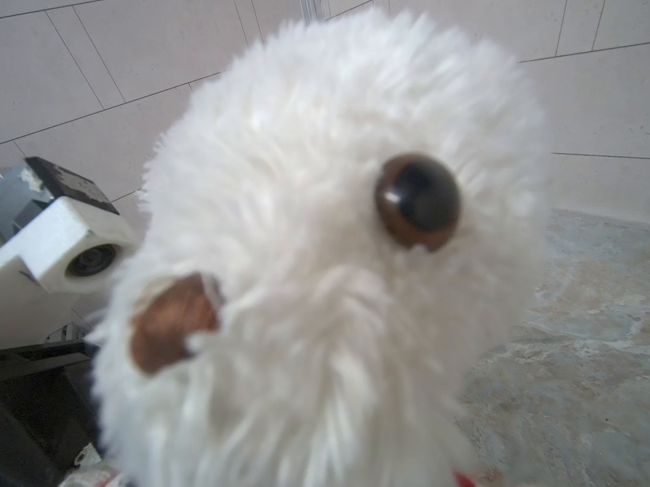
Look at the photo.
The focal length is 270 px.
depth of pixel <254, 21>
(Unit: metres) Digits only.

0.605

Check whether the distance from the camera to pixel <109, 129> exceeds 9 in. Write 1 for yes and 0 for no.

1

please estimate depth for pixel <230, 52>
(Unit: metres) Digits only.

0.592

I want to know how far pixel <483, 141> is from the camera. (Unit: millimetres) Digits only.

70

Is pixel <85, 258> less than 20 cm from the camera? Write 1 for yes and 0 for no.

1

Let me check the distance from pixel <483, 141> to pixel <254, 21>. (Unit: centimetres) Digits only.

70.2

